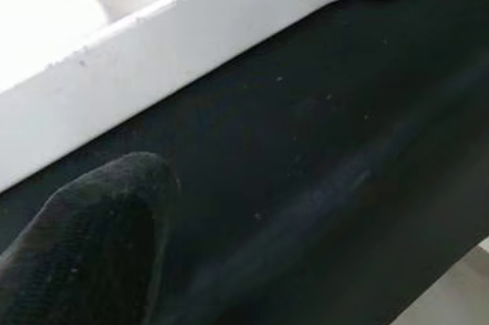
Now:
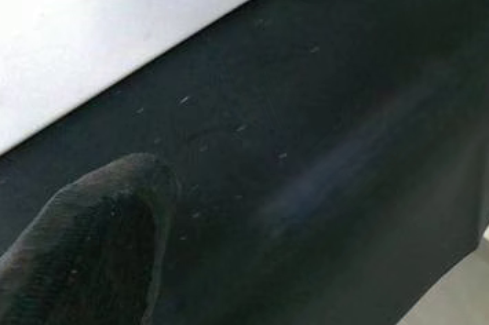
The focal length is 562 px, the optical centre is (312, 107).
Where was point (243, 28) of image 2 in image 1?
[319, 28]
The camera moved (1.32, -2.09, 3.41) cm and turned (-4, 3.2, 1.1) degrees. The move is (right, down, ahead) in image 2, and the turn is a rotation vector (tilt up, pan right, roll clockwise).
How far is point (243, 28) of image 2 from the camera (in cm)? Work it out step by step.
Match in image 1: (319, 28)
Lens distortion: small
Without the rotation = (319, 28) rotated by (4, -3.2, -1.1) degrees = (286, -12)
Disparity in x = 286 - 243 = 43 px
Pixels from centre = 286 - 312 = -26 px
Depth = (focal length × move right - pixels from centre × move ahead) / disparity = (562 × 1.32 - (-26) × 3.41) / 43 = (741.84 - (-88.66)) / 43 = 830.5 / 43 = 19.3 cm
